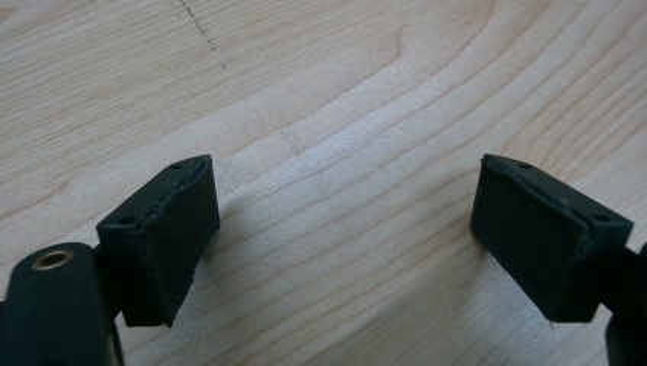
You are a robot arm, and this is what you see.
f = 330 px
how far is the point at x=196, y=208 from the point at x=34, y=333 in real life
39 millimetres
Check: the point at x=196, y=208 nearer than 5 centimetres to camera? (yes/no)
no
